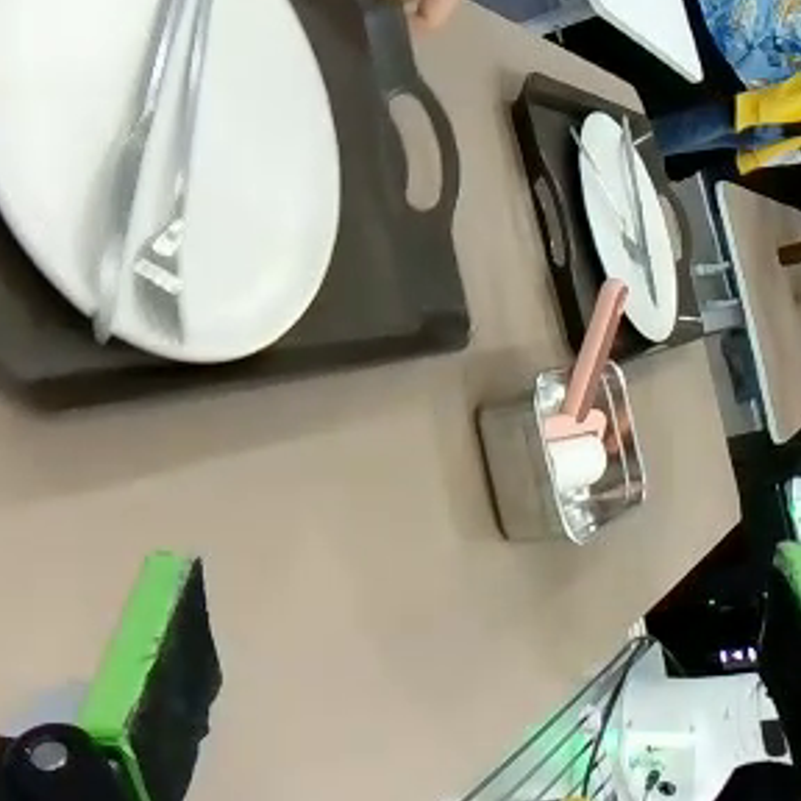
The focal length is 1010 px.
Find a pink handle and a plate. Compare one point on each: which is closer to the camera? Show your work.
Pink handle: pixel (574, 410), depth ≈ 74.7 cm
Plate: pixel (599, 165), depth ≈ 105.1 cm
Depths: 74.7 < 105.1
Closer to the camera: pink handle
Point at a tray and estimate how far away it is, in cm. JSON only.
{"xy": [387, 304], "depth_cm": 65.4}
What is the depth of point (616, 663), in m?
1.157
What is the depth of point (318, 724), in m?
0.494
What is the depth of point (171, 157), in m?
0.459
